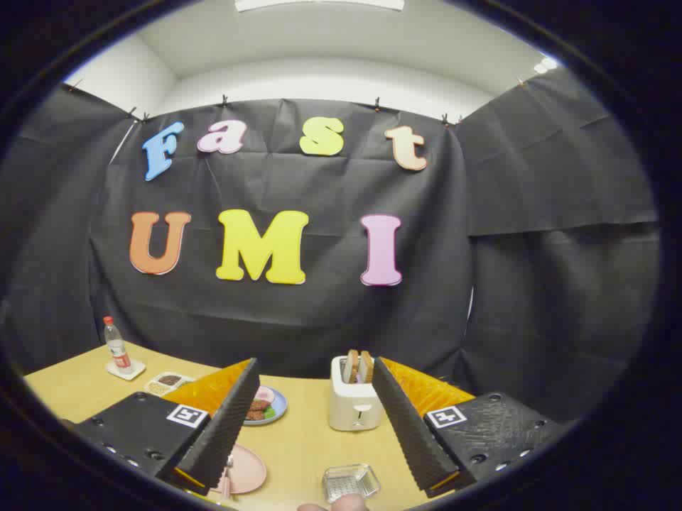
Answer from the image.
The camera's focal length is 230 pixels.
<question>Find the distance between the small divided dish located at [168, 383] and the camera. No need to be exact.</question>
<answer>16 inches.</answer>
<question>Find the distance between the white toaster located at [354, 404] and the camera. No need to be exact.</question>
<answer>14 inches.</answer>
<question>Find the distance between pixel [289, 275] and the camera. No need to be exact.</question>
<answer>31 inches.</answer>
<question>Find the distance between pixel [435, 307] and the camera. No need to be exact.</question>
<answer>33 inches.</answer>
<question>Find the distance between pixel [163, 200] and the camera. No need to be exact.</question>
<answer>28 inches.</answer>
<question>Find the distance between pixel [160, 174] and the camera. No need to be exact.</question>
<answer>28 inches.</answer>
